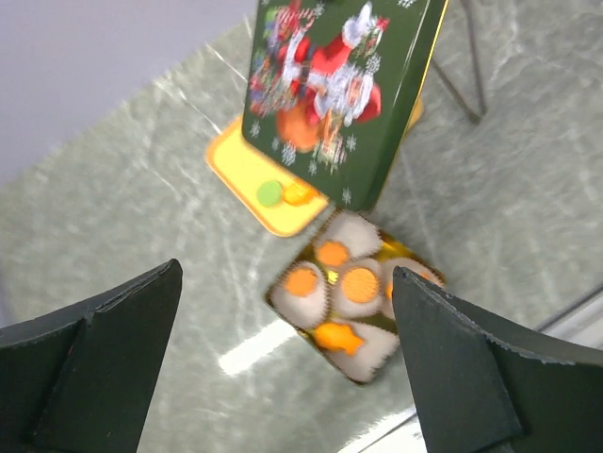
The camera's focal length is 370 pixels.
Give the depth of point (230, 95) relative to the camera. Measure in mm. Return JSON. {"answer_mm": 653}
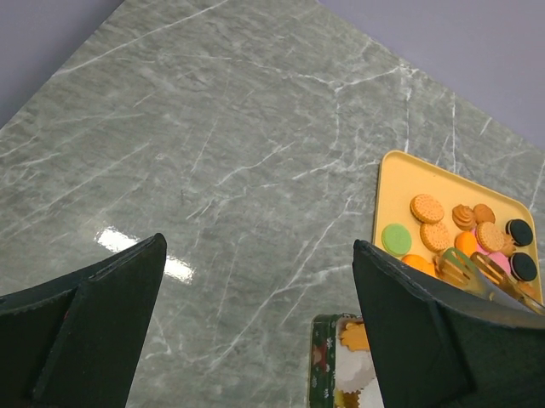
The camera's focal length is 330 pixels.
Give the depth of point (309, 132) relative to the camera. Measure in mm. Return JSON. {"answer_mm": 480}
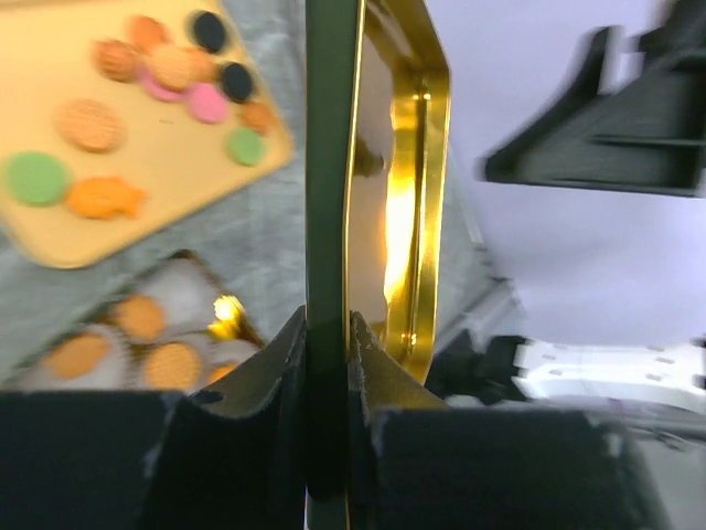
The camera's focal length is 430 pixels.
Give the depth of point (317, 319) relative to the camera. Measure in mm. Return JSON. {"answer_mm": 107}
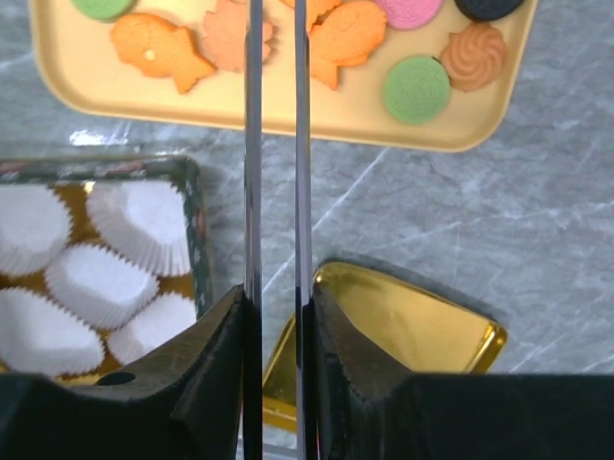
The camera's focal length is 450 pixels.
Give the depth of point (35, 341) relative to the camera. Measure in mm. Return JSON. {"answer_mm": 364}
